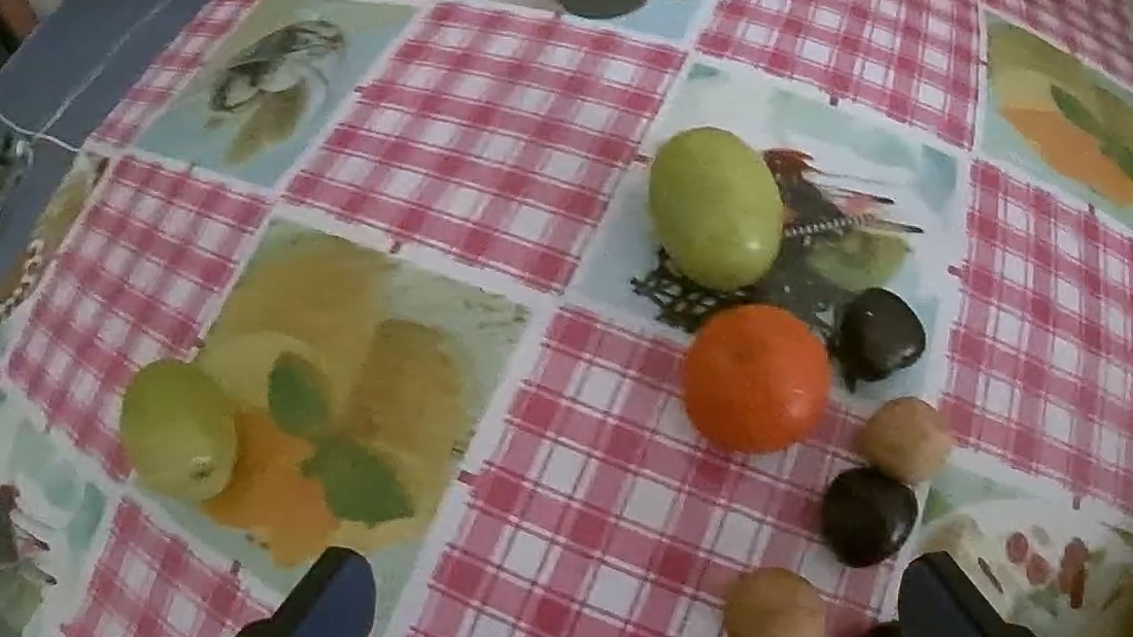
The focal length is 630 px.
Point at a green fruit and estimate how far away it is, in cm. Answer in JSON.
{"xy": [714, 197], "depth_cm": 16.8}
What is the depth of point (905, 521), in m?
0.150
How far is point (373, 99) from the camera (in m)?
0.227
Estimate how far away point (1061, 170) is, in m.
0.216
